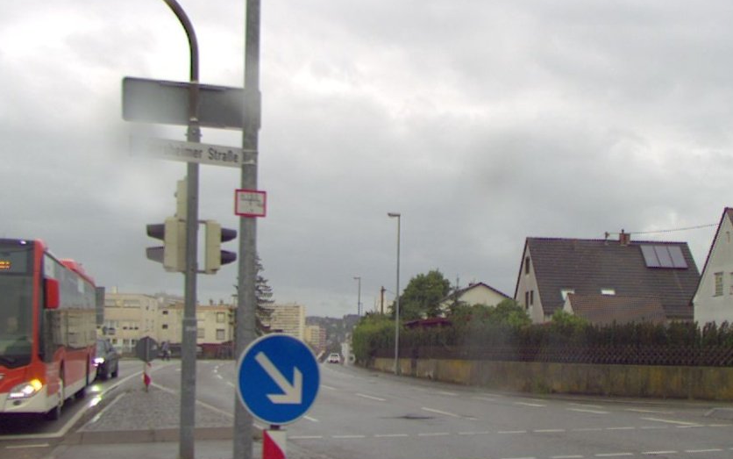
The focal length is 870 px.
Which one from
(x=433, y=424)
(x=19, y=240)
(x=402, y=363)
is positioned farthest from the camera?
(x=402, y=363)

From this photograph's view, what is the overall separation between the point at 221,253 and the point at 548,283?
56.5 meters

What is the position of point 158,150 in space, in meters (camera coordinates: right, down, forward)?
(-1.55, -0.56, 6.53)

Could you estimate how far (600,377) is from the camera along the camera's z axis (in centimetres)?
2704

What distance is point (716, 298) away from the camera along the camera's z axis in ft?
162

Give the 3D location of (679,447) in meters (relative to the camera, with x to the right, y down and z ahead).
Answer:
(4.12, 2.75, 11.31)

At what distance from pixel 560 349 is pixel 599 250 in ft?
135

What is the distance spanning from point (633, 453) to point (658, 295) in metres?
44.4

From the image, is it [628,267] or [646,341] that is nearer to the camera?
[646,341]

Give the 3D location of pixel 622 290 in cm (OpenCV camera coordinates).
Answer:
(1898, 440, 6493)

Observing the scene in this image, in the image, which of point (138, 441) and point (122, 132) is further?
point (138, 441)

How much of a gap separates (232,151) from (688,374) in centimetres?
2147

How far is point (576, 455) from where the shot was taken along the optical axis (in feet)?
34.2

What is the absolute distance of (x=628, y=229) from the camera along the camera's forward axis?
69.3m

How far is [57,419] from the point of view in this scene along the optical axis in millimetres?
15001

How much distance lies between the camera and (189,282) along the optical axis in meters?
10.3

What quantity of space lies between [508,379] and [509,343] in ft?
4.30

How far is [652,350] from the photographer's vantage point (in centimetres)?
2620

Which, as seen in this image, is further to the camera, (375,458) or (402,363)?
(402,363)

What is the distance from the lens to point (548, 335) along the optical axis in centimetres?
2936

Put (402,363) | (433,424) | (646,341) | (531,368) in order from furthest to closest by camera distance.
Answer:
(402,363)
(531,368)
(646,341)
(433,424)

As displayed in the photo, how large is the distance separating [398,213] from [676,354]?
21646 mm

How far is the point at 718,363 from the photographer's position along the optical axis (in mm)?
24612
